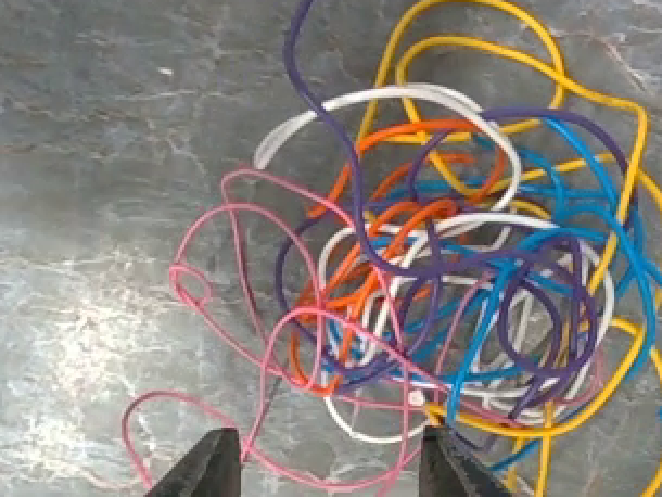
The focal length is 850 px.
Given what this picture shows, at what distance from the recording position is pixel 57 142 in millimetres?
241

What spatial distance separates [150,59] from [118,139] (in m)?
0.023

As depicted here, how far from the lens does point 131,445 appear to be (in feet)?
0.795

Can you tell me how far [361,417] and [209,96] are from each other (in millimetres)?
97

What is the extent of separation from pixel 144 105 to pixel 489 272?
10.4 centimetres

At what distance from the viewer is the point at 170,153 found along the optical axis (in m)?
0.237

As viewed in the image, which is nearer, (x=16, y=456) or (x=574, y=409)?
(x=574, y=409)

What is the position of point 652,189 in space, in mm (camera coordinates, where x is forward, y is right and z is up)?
(221, 83, 15)

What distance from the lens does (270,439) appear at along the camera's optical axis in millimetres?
238

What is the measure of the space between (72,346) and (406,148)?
4.32 inches

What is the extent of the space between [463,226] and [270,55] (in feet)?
0.225

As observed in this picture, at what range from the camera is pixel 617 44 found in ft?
0.729

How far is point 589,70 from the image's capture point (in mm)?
223

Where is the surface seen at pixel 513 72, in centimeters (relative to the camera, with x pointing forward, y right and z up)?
(22.6, 4.7, 4.5)

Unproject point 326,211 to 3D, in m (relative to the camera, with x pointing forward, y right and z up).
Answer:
(0.232, -0.001, 0.010)

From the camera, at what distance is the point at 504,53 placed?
0.226 m

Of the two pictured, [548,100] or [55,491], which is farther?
[55,491]

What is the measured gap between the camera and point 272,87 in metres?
0.233

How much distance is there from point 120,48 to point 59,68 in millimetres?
18

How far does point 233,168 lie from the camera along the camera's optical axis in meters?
0.235
